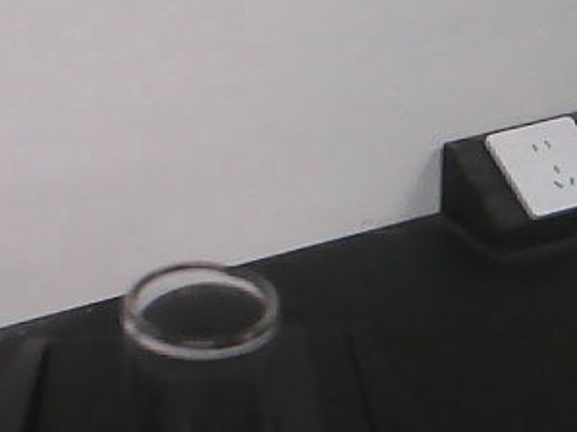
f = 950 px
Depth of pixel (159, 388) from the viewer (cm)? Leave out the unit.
9.7
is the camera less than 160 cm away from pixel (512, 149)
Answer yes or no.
yes
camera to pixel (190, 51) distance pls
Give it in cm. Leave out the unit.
71.5
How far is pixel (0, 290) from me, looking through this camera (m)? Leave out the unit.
0.734
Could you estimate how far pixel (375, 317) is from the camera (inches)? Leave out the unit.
29.1
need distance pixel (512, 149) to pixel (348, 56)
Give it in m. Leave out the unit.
0.172
